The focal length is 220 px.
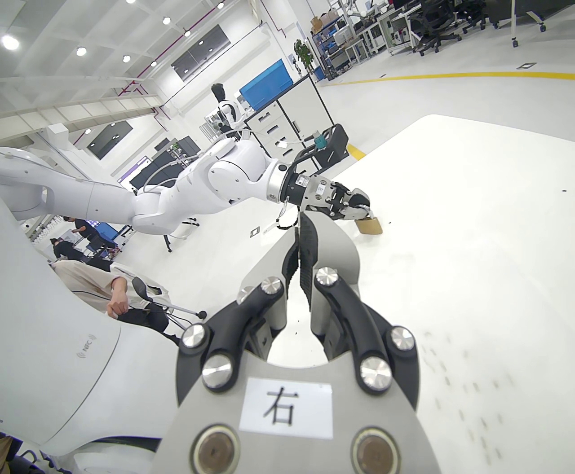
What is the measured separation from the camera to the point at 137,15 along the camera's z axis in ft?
10.884

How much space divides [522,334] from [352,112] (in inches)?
149.55

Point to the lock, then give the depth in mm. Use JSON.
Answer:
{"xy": [370, 226], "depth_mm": 396}

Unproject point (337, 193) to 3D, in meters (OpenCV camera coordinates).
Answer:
(0.082, -0.061, 0.395)

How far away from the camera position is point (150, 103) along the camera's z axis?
536.1 cm

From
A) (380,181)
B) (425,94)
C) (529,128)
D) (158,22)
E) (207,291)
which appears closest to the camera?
(380,181)

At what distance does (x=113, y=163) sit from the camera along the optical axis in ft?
17.457

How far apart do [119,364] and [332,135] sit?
1.642 feet

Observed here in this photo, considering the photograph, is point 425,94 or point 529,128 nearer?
point 529,128

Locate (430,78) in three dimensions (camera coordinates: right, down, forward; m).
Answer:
(1.742, -1.894, 2.656)

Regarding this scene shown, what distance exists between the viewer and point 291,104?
79.89 inches

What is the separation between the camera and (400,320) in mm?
272

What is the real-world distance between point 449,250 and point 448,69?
348.3 centimetres

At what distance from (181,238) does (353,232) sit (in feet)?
13.390

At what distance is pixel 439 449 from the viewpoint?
0.565 feet

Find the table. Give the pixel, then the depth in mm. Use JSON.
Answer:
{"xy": [472, 189], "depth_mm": 342}

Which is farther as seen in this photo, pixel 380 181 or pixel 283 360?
pixel 380 181

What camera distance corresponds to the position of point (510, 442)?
148 mm

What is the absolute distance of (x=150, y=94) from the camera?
5345 millimetres
